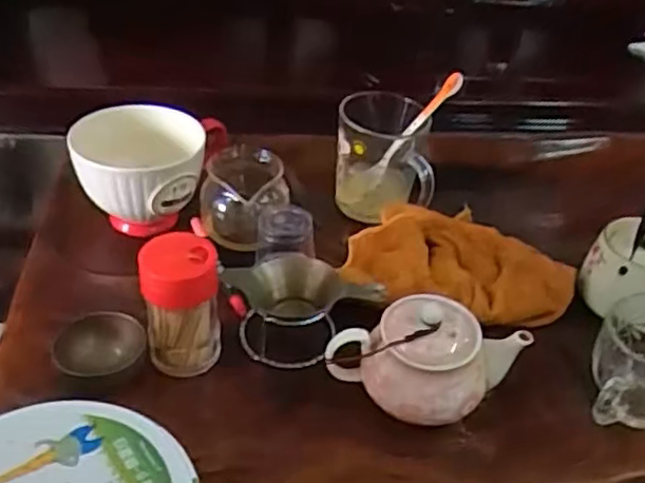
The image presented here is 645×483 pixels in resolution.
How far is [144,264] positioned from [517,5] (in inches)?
58.27

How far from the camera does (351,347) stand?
475mm

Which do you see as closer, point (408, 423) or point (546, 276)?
point (408, 423)

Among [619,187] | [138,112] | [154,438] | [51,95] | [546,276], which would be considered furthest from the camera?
[51,95]

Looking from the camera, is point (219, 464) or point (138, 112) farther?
point (138, 112)

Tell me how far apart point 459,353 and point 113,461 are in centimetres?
23.1

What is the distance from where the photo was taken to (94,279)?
581mm

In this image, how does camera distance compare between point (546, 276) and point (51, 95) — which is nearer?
point (546, 276)

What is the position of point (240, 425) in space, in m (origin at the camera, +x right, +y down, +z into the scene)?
(-0.055, 0.124, 0.476)

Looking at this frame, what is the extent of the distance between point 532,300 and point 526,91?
3.739 ft

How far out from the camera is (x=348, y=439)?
1.536 ft

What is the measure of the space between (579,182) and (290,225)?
36.9 cm

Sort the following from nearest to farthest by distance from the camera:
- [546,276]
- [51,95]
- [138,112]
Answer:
[546,276]
[138,112]
[51,95]

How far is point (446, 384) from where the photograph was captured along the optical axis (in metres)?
0.46

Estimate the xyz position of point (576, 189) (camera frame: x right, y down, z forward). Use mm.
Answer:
(279, -57, 755)

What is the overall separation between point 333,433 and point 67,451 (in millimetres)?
193

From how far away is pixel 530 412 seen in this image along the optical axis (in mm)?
503

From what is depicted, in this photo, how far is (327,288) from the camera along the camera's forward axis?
53.9 cm

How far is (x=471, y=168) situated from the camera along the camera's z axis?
786 millimetres

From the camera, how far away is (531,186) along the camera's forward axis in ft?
2.51

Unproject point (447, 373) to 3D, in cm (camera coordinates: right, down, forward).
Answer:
(8.1, 8.7, 45.5)

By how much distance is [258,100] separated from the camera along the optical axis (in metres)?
1.31

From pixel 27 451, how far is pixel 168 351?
17.2 cm
